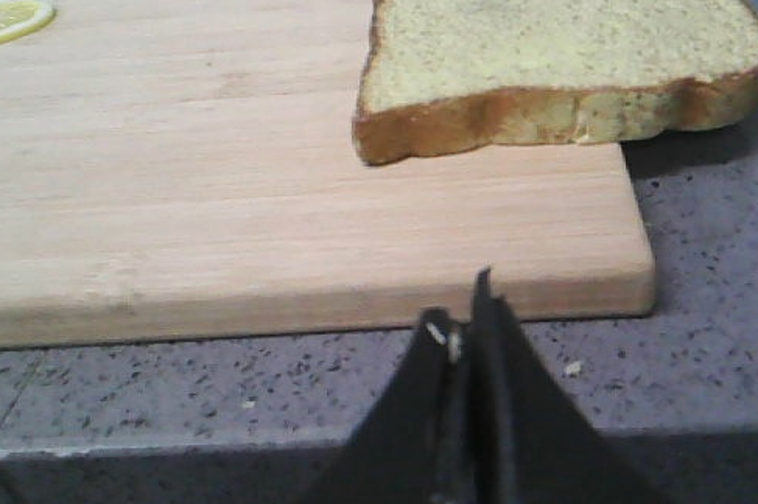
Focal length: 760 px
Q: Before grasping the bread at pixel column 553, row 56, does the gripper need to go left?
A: no
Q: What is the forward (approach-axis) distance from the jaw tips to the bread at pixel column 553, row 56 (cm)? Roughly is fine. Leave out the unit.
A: 16
